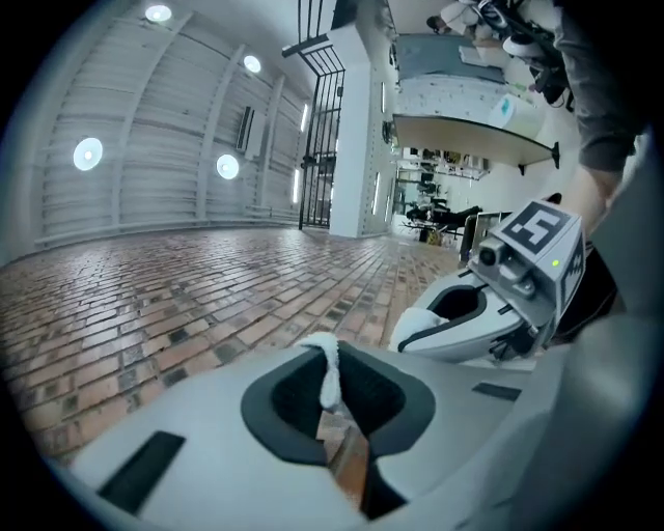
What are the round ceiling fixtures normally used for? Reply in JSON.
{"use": "lighting the room"}
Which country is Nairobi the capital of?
Kenya
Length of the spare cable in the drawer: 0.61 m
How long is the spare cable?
0.61 m
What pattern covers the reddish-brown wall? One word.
Brick
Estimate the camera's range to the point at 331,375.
10 cm
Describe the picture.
A fisheye view shows a gripper holding white cloth beside another hand-held gripper, in a room with a wall of bricks, ceiling lights and a table.
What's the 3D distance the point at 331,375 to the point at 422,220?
381 cm
